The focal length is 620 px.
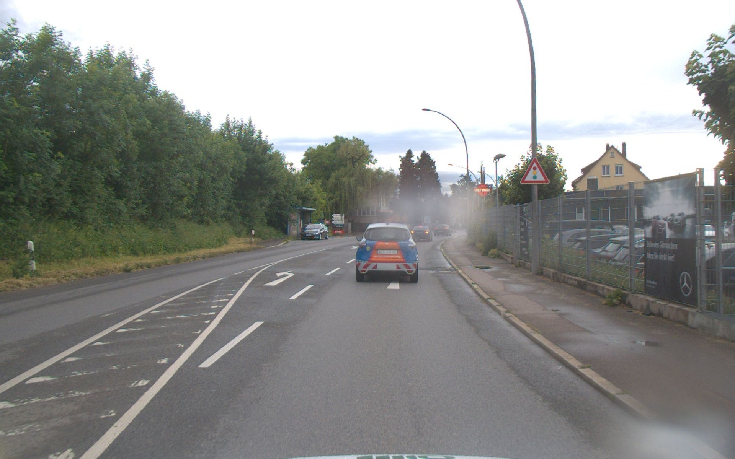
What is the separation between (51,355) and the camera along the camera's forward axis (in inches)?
280

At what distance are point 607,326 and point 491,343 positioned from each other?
74.6 inches

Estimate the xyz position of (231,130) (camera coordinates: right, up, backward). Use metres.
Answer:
(-11.18, 7.11, -48.53)

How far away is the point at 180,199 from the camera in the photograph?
34402 millimetres

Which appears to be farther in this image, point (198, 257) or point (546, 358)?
point (198, 257)

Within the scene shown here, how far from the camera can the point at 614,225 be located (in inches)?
468

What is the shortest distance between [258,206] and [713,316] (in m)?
40.9

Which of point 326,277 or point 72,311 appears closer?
point 72,311

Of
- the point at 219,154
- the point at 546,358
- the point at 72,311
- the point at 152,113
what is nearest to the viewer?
the point at 546,358

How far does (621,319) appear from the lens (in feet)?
31.0

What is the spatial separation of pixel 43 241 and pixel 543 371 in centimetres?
1644

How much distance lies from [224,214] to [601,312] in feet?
116

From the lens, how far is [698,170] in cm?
859

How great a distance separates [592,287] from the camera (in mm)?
13131

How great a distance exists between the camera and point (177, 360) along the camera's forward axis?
270 inches

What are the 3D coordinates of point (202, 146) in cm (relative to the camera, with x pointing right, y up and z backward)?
(-945, 418, -3415)

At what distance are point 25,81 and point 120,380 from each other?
15358mm

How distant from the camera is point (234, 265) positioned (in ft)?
74.6

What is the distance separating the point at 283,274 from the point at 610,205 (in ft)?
31.8

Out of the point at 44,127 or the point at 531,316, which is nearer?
the point at 531,316

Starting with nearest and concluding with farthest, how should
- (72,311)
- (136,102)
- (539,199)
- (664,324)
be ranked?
(664,324)
(72,311)
(136,102)
(539,199)

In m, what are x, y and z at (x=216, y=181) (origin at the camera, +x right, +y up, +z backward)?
(-10.25, 2.72, -40.31)

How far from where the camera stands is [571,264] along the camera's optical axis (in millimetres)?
15243
